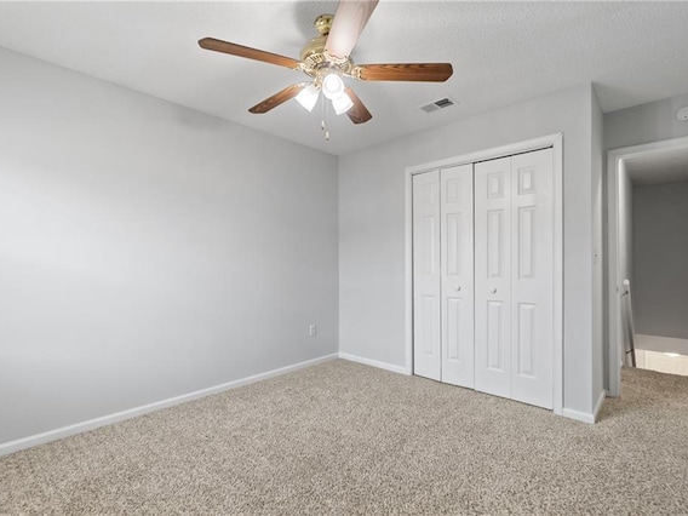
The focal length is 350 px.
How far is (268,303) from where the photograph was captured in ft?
11.8

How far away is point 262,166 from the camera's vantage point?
3558 mm

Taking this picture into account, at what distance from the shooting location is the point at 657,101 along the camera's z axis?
2943mm

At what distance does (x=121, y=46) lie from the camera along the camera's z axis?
214 cm

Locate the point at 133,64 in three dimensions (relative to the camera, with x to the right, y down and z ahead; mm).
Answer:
(-1427, -1309, 2329)

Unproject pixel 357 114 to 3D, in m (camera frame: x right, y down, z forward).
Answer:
(0.09, -0.96, 2.36)

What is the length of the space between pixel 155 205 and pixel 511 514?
303 cm

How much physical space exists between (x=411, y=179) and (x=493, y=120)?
36.2 inches

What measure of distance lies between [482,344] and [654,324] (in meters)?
3.80

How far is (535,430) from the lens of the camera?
2491 mm

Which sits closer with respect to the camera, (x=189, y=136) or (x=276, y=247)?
(x=189, y=136)

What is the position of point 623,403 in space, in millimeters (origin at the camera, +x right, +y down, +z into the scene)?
(2291, 1201, 2973)

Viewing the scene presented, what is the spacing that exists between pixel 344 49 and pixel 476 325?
8.40 feet

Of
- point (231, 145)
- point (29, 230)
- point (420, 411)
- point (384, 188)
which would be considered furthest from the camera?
point (384, 188)

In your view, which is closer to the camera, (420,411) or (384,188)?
(420,411)

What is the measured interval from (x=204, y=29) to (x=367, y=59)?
1.00 metres

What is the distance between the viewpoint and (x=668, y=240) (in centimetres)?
510

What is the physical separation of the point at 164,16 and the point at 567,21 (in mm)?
2187

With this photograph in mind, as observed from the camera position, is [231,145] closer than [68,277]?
No

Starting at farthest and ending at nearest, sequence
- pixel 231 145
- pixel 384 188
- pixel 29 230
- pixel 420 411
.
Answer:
1. pixel 384 188
2. pixel 231 145
3. pixel 420 411
4. pixel 29 230

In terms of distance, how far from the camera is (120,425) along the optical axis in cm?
250

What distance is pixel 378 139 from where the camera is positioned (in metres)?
3.82

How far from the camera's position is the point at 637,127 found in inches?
120
